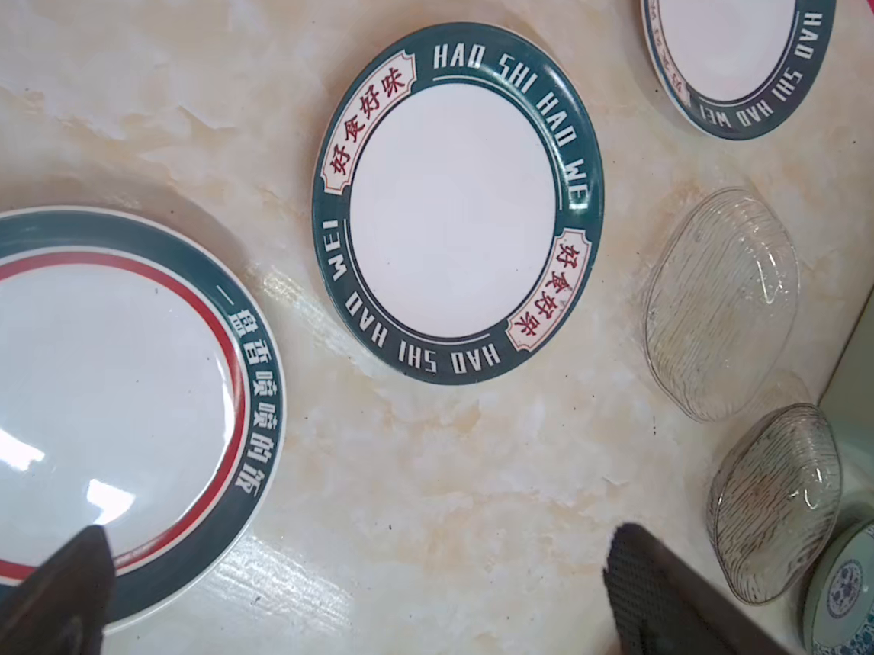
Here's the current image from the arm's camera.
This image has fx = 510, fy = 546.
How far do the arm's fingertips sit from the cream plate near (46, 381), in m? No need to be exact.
0.20
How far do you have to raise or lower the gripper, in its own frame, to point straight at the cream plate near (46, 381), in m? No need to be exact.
down: 0.06
